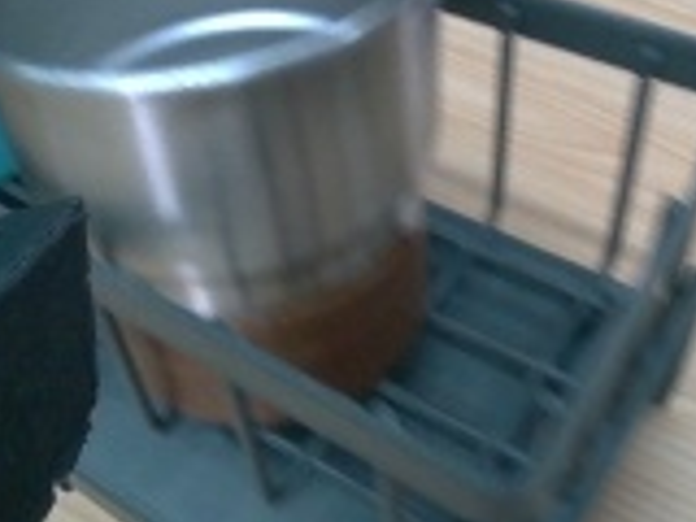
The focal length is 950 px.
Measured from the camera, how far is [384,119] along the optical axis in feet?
0.432

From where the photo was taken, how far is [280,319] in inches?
5.97

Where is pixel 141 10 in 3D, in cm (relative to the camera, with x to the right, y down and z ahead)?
(-4.0, -4.9, 18.4)

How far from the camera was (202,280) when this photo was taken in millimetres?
142

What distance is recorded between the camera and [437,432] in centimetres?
19.2

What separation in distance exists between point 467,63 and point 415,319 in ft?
0.535

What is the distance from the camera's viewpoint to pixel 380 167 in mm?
138

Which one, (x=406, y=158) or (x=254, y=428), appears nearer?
(x=406, y=158)

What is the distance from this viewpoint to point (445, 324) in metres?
0.198

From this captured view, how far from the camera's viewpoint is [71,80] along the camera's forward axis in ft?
0.377

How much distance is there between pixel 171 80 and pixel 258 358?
0.119 feet

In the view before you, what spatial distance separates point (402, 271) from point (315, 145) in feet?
0.151

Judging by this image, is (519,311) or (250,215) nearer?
(250,215)

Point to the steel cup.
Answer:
(215, 63)

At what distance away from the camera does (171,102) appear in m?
0.114

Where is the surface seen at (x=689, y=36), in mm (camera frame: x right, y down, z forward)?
(57, -38, 155)

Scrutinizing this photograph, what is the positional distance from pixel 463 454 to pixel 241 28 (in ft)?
0.315

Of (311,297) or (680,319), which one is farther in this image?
(680,319)
